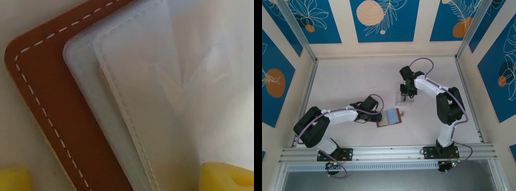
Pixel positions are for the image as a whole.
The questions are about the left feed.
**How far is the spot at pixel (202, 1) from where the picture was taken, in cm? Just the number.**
8.8

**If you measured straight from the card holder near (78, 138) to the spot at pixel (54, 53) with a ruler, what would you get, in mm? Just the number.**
21

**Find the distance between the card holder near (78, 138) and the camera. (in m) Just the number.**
0.090

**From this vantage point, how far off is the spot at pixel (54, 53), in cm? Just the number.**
8.3

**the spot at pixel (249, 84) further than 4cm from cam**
yes

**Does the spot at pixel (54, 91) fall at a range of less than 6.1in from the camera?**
yes

